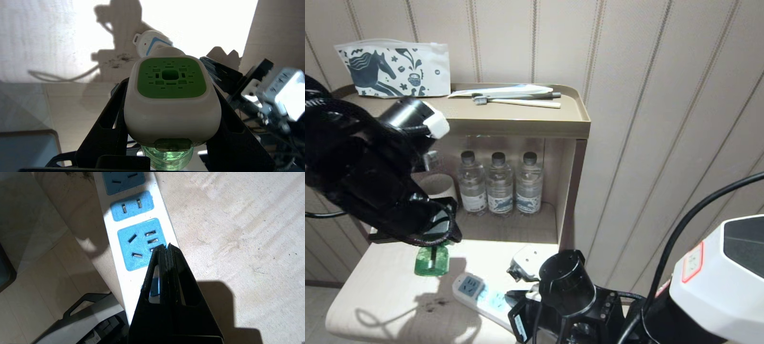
(1) Please tell me the depth of the strip at (128,212) as seen from the camera. Give it in centimetres. A rough figure will do. Don't use digits.
Solution: Thirteen centimetres
(2) If you measured straight from the point at (190,200) to the strip at (128,212) with a ruler, what would you get in centimetres? A rough figure will do. Don't use digits.
Solution: Five centimetres
(3) Please tell me the depth of the point at (300,198) as seen from the camera. Give it in centimetres. A rough figure will do. Don't use digits.
Solution: Twelve centimetres
(4) What's the camera's distance to the point at (248,187) in centimetres? A rough figure will do. Don't use digits.
Solution: Twelve centimetres
